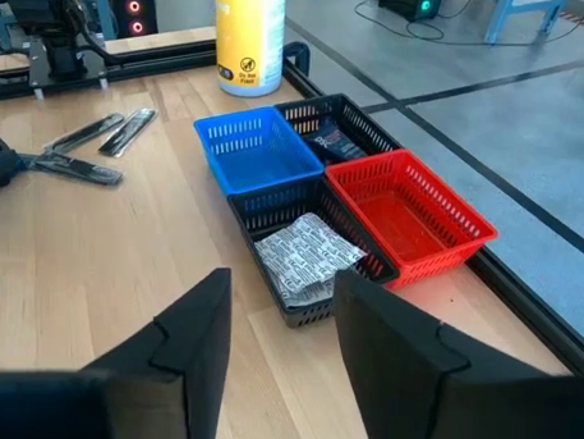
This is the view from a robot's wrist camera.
The vector from the surface at x=13, y=126 to the surface at x=363, y=315 has a length of 0.68 m.
The surface at x=345, y=90 sits 2.51 m from the camera.
The surface at x=582, y=71 and the surface at x=345, y=90 sit about 1.59 m from each other.
Checking the surface at x=363, y=315 against the surface at x=582, y=71, the one with less depth is the surface at x=363, y=315.
From the viewpoint of this photo, the surface at x=548, y=177 is 2.00 m away.
The Euclidean distance from the surface at x=343, y=14 to the surface at x=433, y=223 measures 3.44 m.
From the viewpoint of this photo, the surface at x=343, y=14 is 3.47 m away.
Comparing the surface at x=433, y=223 with the surface at x=13, y=126, the nearer to the camera is the surface at x=433, y=223.
